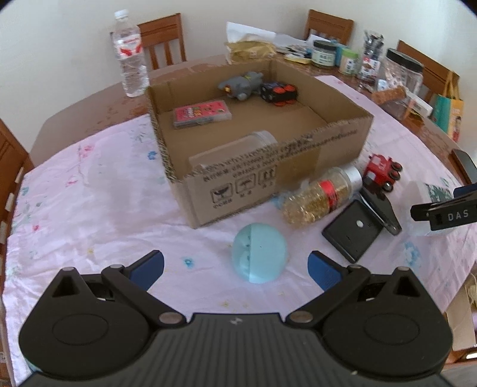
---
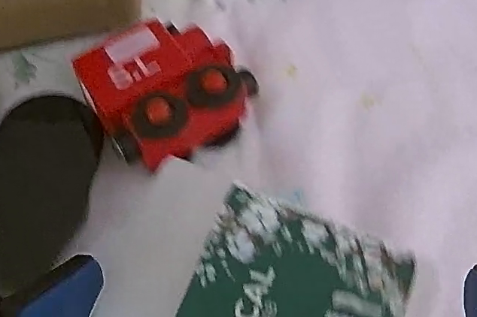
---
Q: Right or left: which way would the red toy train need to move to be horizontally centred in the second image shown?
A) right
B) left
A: A
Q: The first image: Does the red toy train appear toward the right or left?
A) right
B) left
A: A
